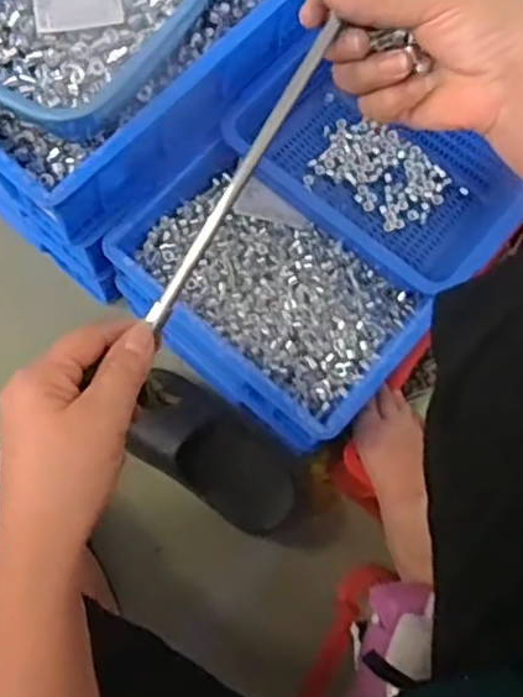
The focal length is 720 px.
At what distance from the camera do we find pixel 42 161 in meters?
0.701

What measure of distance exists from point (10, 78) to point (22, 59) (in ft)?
0.079

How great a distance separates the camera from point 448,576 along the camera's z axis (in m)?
0.522

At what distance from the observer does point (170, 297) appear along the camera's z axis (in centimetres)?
37.0

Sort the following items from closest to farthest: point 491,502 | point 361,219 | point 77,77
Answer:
point 491,502
point 77,77
point 361,219

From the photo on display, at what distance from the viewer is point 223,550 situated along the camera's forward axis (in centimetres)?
86.0

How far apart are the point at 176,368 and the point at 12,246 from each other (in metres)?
0.291

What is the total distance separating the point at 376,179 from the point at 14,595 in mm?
666

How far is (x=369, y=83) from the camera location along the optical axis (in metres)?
0.370

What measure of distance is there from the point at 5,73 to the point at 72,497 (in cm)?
54.6

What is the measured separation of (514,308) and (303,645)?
534 millimetres

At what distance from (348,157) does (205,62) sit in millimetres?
224

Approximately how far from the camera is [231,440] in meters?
0.807

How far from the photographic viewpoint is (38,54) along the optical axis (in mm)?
700

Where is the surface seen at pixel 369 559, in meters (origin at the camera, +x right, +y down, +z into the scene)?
(0.116, 0.234, 0.860)

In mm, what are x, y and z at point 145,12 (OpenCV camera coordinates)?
(-122, -349, 704)

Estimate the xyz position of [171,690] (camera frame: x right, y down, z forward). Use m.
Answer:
(-0.062, 0.220, 0.488)

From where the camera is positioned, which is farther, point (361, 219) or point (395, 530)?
point (361, 219)

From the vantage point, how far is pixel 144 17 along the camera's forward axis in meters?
0.702

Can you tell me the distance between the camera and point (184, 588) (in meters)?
0.844

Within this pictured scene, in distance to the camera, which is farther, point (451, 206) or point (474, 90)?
point (451, 206)

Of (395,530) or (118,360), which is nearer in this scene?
(118,360)

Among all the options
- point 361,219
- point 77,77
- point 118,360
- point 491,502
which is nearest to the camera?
point 118,360
